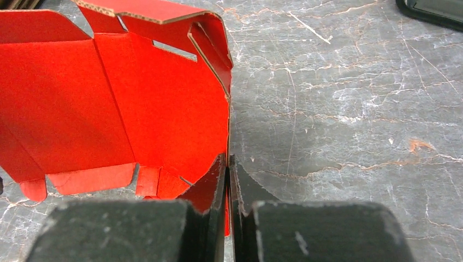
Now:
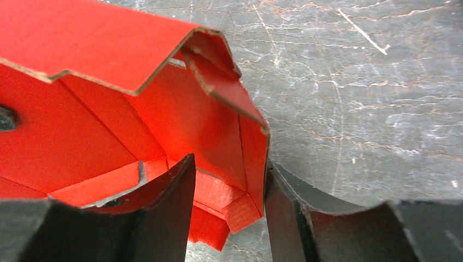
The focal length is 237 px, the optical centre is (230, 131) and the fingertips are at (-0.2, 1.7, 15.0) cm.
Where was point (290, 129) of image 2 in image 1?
[251, 109]
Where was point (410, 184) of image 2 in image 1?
[354, 145]
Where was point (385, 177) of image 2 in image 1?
[333, 141]
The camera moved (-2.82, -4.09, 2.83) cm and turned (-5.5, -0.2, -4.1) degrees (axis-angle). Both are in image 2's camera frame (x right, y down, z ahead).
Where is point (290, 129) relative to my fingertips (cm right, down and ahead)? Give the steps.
In image 1: (251, 109)
Lens distortion: small
Corrected for the turn = (251, 109) rotated by (5.5, 0.2, 4.1) degrees = (254, 87)
Shift in y = 87 − 129 = -42 px
Pixels from centre = 87 − 131 = -44 px
Depth = (focal length × move down − pixels from centre × move ahead) / shift = (237 × (-4.09) − (-44) × 2.83) / (-42) = (-969.33 − (-124.52)) / (-42) = -844.81 / (-42) = 20.1 cm
Right of the camera = (x − centre x) × depth / focal length = (290 − 230) × 20.1 / 237 = 5.1 cm
Down from the camera = (y − centre y) × depth / focal length = (129 − 131) × 20.1 / 237 = -0.2 cm
Offset = (right, down, depth) − fingertips = (5.1, -0.2, 20.1) − (-0.2, 1.7, 15.0) = (5.3, -1.9, 5.1) cm
Between the fingers? no
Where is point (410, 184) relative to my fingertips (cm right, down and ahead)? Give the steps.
In image 1: (354, 145)
Lens distortion: small
Corrected for the turn = (354, 145) rotated by (5.5, 0.2, 4.1) degrees = (354, 131)
Shift in x = 354 − 410 = -56 px
Pixels from centre = 354 − 230 = 124 px
Depth = (focal length × move right − pixels from centre × move ahead) / shift = (237 × (-2.82) − 124 × 2.83) / (-56) = (-668.34 − 350.92) / (-56) = -1019.26 / (-56) = 18.2 cm
Right of the camera ≈ 14.0 cm
Down from the camera ≈ 4.1 cm
Offset = (right, down, depth) − fingertips = (14.0, 4.1, 18.2) − (-0.2, 1.7, 15.0) = (14.2, 2.4, 3.2) cm
Between the fingers? no
